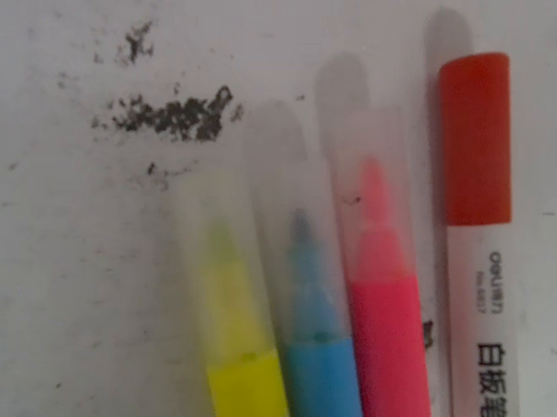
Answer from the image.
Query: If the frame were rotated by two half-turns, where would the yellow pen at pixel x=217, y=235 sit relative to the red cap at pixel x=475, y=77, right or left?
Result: left
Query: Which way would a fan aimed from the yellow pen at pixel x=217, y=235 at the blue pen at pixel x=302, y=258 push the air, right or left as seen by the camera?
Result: right
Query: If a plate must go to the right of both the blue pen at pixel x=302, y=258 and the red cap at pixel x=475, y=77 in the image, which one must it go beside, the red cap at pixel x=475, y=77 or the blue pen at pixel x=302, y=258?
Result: the red cap
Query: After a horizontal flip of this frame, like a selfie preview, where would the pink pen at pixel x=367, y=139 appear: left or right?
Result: left
